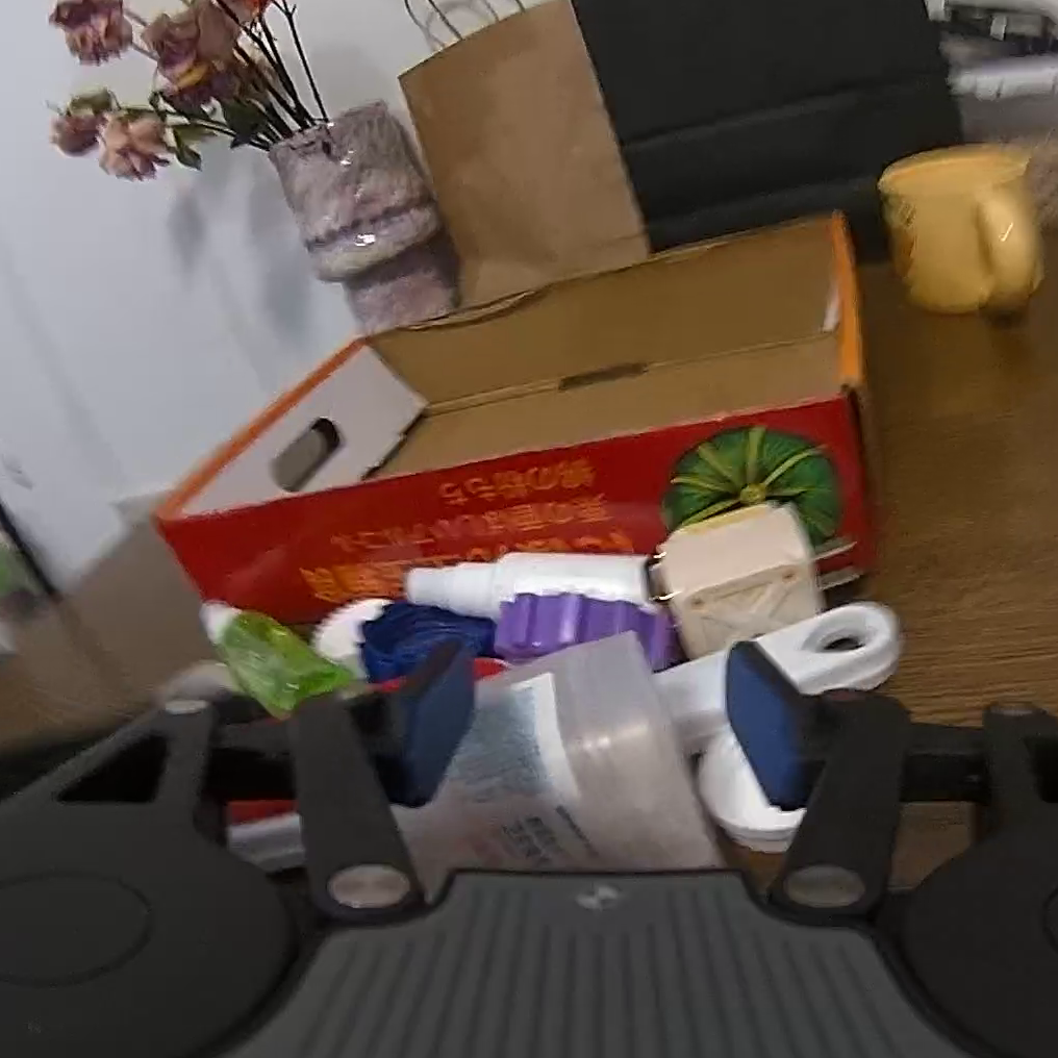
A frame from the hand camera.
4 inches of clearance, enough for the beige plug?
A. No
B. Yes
B.
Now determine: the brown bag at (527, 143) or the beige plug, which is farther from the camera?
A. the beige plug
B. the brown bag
B.
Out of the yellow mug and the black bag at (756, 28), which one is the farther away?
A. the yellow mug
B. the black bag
B.
